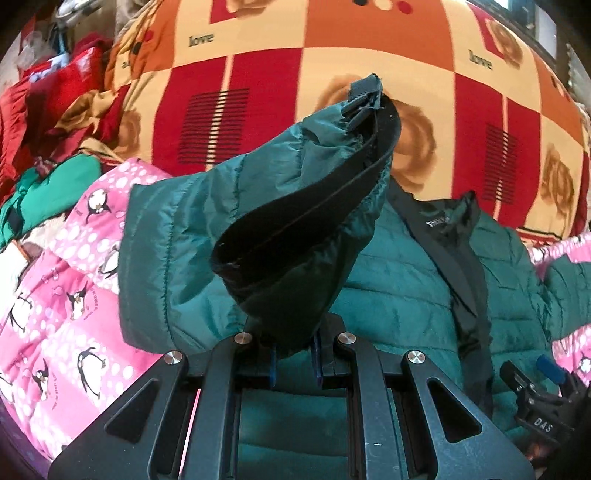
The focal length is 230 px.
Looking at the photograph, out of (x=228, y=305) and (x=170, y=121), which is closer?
(x=228, y=305)

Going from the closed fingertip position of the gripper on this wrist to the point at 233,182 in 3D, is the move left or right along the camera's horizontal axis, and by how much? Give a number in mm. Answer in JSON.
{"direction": "left", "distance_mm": 37}

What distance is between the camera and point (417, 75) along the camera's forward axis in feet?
0.815

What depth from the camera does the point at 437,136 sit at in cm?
28.0

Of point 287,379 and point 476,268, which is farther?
point 476,268

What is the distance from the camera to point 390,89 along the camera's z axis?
0.881 feet

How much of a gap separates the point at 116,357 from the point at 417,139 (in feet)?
1.570

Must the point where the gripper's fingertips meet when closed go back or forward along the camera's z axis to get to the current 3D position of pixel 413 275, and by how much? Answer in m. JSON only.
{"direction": "forward", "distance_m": 0.087}

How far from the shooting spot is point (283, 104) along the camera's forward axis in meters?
0.307

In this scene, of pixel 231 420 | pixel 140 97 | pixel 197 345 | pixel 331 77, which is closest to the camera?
pixel 231 420

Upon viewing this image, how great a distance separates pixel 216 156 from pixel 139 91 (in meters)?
0.263

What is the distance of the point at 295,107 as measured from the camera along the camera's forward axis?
305 millimetres

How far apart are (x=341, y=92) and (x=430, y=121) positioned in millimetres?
149

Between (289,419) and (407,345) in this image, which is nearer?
(289,419)

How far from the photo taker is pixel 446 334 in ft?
0.556

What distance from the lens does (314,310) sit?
74mm

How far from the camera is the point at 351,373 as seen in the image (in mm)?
63

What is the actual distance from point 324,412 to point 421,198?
1.054 feet

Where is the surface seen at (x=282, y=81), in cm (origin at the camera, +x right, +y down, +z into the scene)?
(-1.7, -25.5, 29.7)

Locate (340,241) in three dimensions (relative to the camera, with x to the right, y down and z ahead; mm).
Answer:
(14, 0, 65)

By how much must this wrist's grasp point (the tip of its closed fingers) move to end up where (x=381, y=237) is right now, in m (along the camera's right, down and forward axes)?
(0.105, -0.040, 0.123)

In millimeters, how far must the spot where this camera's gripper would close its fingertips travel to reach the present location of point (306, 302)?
62

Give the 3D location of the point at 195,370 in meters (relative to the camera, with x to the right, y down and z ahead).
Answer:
(-0.034, 0.044, 0.064)

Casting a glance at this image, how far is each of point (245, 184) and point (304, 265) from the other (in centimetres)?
9.1

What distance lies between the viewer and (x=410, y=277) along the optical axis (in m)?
0.215

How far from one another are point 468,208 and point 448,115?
156 mm

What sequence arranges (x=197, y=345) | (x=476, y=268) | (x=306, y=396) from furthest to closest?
(x=476, y=268), (x=306, y=396), (x=197, y=345)
